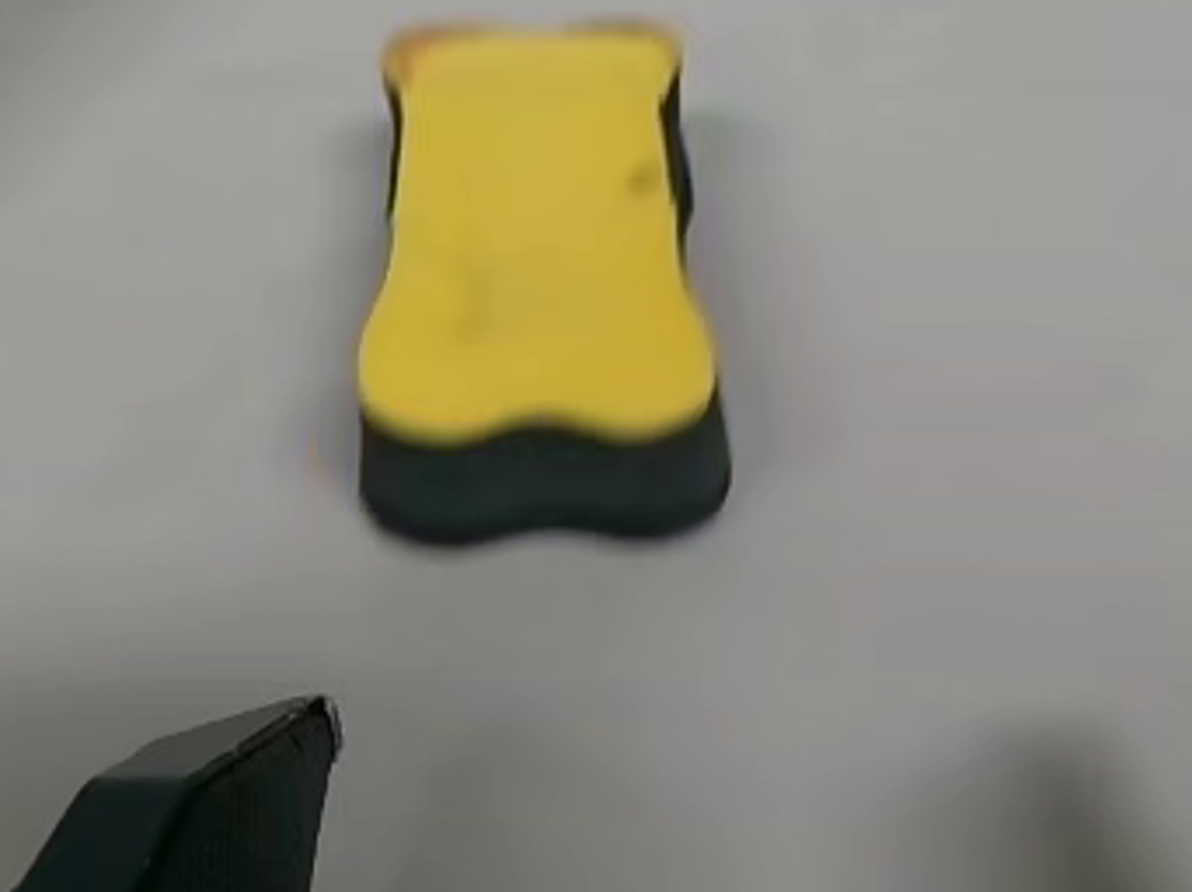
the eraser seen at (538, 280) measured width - 3.3 centimeters.
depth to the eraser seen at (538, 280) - 14.6 centimeters.
